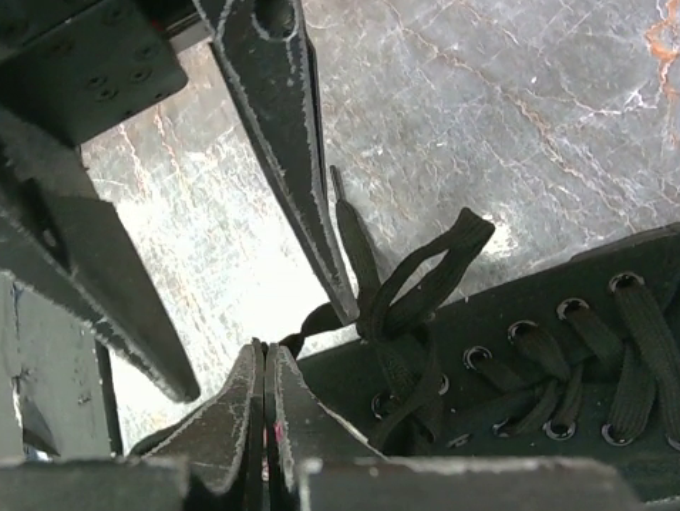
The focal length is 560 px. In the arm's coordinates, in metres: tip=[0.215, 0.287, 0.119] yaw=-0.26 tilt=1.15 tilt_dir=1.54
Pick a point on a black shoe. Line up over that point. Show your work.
Black shoe: pixel (598, 356)
Where the gripper would land: (333, 372)
Gap right in the picture ≈ 0.081 m
Gap up in the picture ≈ 0.002 m
Picture right, in the arm's axes = (cos(yaw), sin(yaw)) = (cos(-0.26), sin(-0.26)) = (0.966, -0.257)
Picture up, in the arm's axes = (-sin(yaw), cos(yaw)) = (0.257, 0.966)
Move = gap right × picture right + gap up × picture up = 0.081 × (0.966, -0.257) + 0.002 × (0.257, 0.966) = (0.079, -0.019) m
New position = tip + move = (0.215, 0.287) + (0.079, -0.019) = (0.294, 0.268) m
Distance to move = √(0.079² + (-0.019)²) = 0.081 m
Lined up before moving (within 0.02 m)? 0.081 ≥ 0.02, so no
